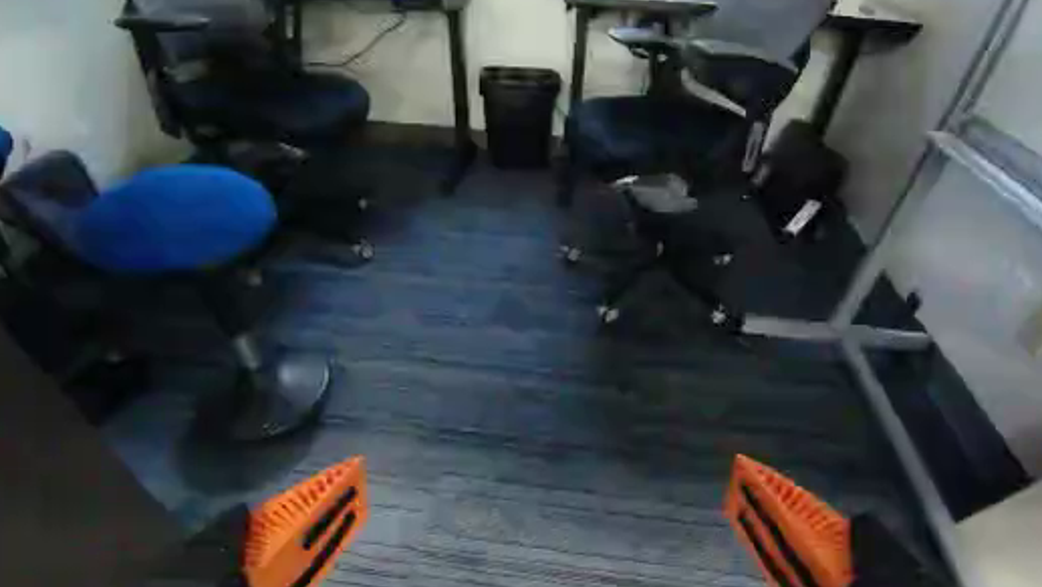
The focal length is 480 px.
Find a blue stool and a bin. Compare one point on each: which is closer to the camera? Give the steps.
Blue stool: at (178, 226), depth ≈ 81.1 cm
Bin: at (521, 118), depth ≈ 223.8 cm
Comparison: 81.1 < 223.8
Answer: blue stool
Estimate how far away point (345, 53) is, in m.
2.367
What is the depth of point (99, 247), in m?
0.773
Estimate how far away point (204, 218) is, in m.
0.834
